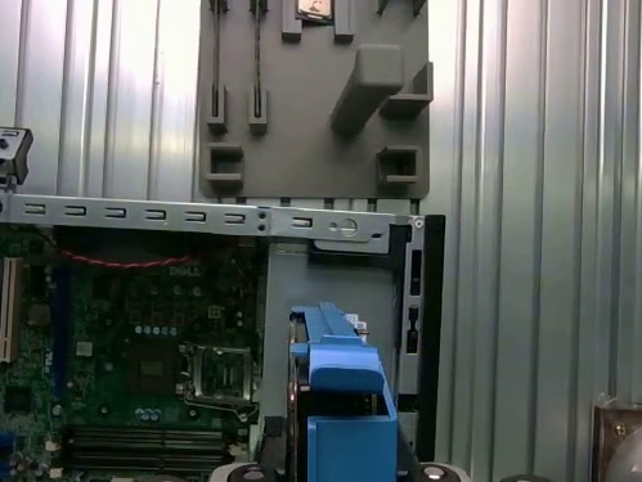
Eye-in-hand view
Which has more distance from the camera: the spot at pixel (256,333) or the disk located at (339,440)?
spot at pixel (256,333)
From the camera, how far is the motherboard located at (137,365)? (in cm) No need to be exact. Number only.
43
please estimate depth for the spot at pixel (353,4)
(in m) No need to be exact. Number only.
0.46
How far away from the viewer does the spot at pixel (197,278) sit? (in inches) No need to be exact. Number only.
17
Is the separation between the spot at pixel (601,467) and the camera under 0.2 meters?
No.
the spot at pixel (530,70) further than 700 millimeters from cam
No.
